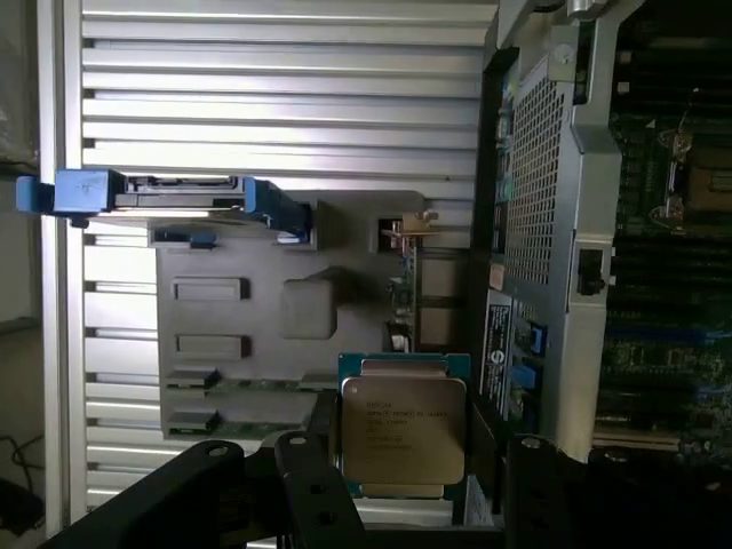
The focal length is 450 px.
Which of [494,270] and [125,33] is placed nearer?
[494,270]

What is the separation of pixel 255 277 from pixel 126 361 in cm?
13.8

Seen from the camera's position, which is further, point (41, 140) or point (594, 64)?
point (41, 140)

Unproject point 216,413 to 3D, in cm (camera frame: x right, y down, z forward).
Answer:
(-12.3, 11.1, 37.1)

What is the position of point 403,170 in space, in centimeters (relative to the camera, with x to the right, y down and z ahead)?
(3.0, -8.7, 35.8)

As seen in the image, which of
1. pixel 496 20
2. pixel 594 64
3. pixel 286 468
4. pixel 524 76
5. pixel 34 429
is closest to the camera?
pixel 286 468

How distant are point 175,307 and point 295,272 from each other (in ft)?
0.337

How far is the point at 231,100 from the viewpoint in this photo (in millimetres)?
360

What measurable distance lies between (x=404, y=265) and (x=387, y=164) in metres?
0.096

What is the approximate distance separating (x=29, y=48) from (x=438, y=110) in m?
1.216

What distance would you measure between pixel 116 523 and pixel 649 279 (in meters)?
0.369

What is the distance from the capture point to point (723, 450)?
343mm

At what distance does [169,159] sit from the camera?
1.202ft

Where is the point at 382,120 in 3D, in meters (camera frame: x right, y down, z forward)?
(0.014, -0.126, 0.356)

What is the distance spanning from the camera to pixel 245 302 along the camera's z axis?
36.3cm

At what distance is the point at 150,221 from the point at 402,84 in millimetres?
218

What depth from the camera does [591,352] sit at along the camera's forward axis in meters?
0.193

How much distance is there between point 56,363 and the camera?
0.382 metres

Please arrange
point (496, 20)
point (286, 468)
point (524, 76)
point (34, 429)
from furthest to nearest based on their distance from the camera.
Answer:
point (34, 429)
point (496, 20)
point (524, 76)
point (286, 468)

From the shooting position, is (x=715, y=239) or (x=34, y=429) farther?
(x=34, y=429)

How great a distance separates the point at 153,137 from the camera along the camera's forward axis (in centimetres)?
36.6

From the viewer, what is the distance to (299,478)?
0.085 metres

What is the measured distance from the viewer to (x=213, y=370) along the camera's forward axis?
1.209 feet
